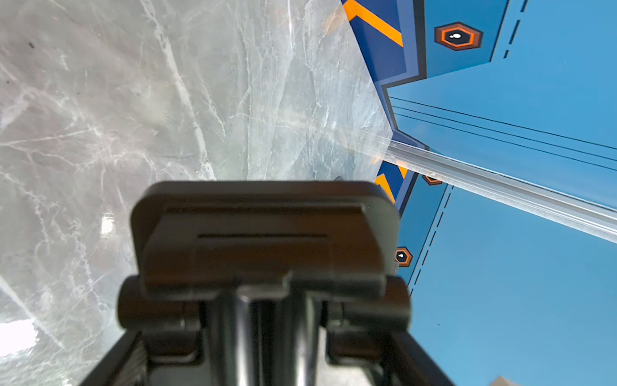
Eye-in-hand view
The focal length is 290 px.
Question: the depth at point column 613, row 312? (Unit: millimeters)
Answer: 626 mm.

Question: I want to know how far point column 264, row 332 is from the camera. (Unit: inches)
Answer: 2.8 in.

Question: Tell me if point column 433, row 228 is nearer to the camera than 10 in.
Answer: No.

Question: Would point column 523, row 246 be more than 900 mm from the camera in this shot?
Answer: No.

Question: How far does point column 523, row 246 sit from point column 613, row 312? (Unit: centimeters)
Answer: 14.8 cm.

